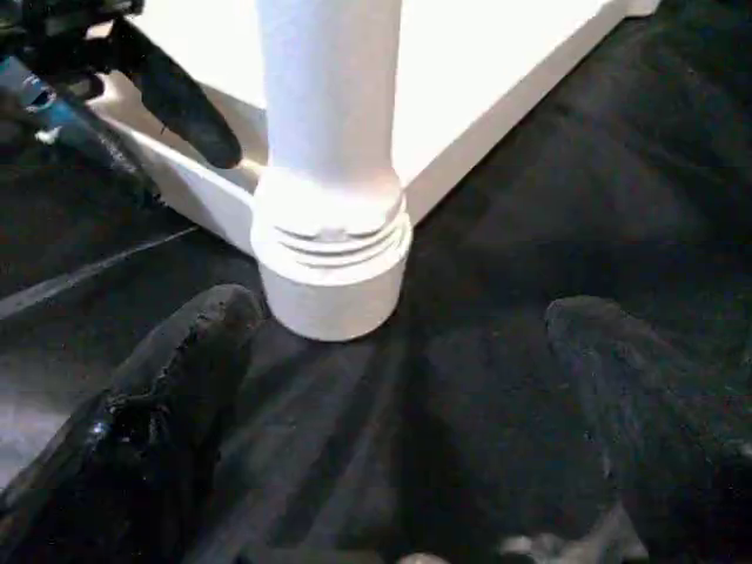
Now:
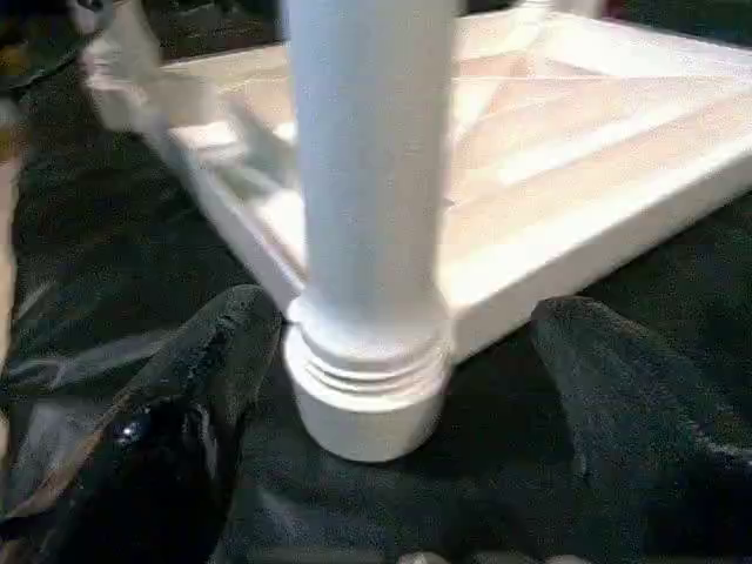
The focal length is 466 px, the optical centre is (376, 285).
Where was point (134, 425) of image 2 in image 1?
on the gripper
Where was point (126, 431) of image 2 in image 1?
on the gripper
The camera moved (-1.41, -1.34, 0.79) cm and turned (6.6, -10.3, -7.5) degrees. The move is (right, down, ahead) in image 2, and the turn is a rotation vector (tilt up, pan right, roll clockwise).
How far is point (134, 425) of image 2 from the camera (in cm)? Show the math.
Match in image 1: it moves with the camera, so can't triangulate
Depth ≈ 5.8 cm
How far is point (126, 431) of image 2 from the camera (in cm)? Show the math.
Match in image 1: it moves with the camera, so can't triangulate
Depth ≈ 5.8 cm
